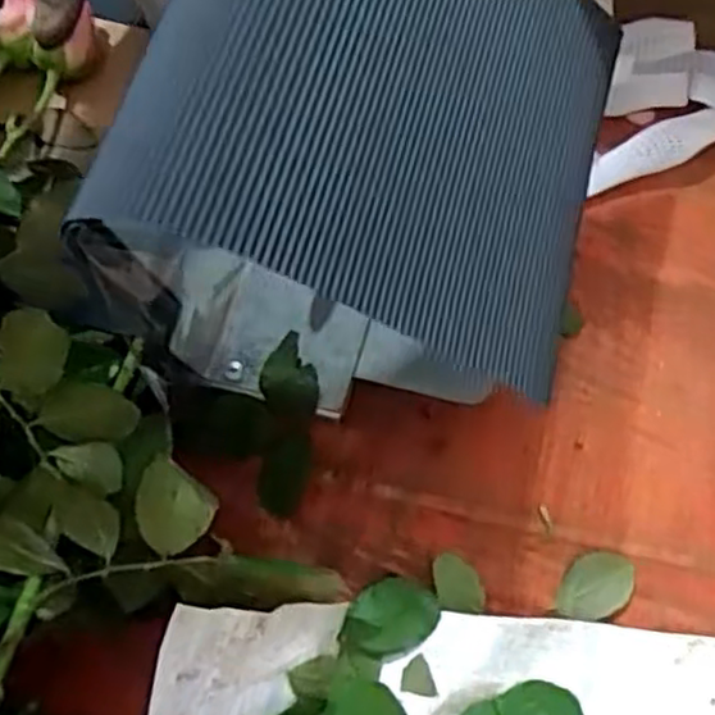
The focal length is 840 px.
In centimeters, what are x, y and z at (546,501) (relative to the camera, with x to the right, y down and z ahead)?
(10.1, 7.6, 44.9)

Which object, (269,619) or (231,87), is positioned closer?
(269,619)

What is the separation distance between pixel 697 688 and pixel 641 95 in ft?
1.10

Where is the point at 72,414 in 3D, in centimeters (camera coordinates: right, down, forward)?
(-12.9, 2.5, 40.5)

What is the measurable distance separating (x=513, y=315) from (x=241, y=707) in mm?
240

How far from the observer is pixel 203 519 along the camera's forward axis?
1.260 ft

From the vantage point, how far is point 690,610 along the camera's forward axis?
0.42m

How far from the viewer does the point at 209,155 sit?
1.564 feet

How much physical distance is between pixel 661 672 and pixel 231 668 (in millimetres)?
201

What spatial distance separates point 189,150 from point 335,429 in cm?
17.6

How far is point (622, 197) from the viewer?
48.9 cm

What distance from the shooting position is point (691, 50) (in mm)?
488

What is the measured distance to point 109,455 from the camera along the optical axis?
0.40 metres

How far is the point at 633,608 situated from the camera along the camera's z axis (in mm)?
424

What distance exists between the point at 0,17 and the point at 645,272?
1.281 feet

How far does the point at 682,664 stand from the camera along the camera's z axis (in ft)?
1.33

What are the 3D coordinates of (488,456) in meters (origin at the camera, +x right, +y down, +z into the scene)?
(0.072, 0.054, 0.463)

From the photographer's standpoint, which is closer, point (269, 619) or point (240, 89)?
point (269, 619)

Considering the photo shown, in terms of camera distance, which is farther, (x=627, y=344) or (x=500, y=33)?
(x=627, y=344)

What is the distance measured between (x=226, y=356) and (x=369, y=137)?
14.6 cm

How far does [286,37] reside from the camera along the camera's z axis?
45.0cm
